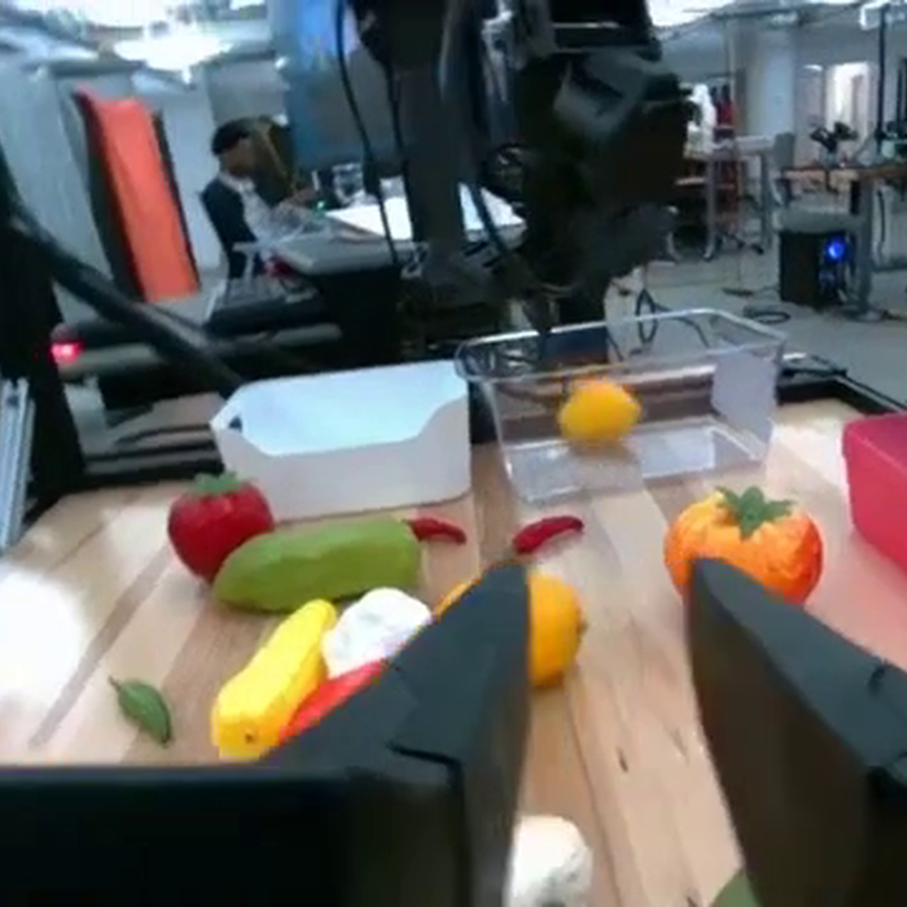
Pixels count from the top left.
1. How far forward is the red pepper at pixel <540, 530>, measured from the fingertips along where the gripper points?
Roughly 40.0 cm ahead of the tips.
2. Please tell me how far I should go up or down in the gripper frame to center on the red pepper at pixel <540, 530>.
It's 18.1 cm down in the gripper's frame.
